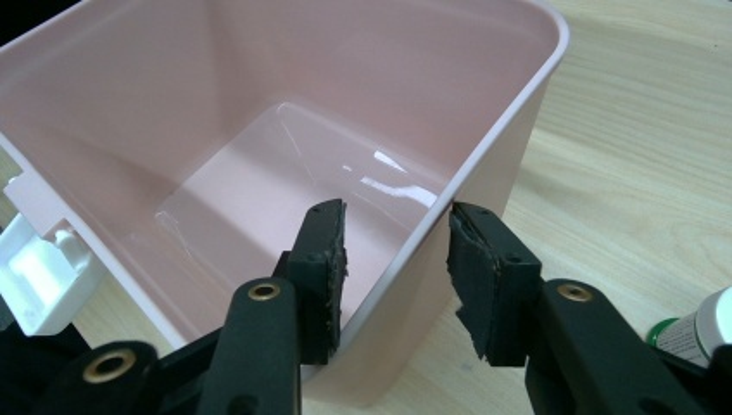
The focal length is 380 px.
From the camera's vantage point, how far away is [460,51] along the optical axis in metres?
0.17

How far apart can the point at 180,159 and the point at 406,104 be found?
0.16 meters

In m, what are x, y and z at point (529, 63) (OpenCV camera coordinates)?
(0.060, -0.053, 0.137)

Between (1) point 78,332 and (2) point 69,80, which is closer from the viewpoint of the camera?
(2) point 69,80

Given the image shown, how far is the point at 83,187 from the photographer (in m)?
0.21

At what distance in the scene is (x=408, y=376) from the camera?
0.630 ft

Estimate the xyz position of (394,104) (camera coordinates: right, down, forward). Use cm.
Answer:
(1.8, -6.4, 23.7)

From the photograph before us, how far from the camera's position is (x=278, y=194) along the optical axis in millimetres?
264

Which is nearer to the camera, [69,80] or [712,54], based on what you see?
[69,80]

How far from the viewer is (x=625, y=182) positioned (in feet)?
0.76

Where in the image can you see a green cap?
[660,331]

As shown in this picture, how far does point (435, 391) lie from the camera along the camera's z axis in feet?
0.61

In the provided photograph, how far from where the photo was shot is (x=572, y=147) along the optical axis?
0.25 metres

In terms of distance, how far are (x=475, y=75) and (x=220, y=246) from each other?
186mm

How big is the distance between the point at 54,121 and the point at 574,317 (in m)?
0.25

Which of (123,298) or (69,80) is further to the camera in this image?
(123,298)

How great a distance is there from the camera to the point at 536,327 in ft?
0.23

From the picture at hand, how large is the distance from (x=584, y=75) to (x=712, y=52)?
0.09 meters
